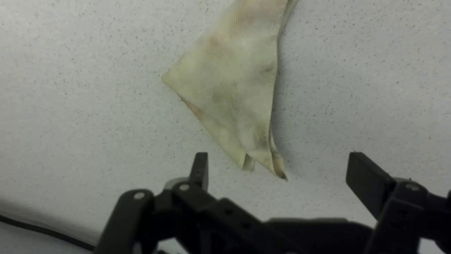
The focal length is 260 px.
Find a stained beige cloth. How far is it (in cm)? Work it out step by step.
Pixel: (221, 76)
Opposite edges: (163, 81), (273, 88)
Size in pixels = sqrt((273 - 163)**2 + (88 - 81)**2) = 110 px
Physical size ~ 13.7 cm
Depth = focal length * physical size / size in pixels = 260 * 13.7 / 110 = 32.4 cm
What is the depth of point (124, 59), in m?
0.329
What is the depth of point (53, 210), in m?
0.480
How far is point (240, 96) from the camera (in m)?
0.319
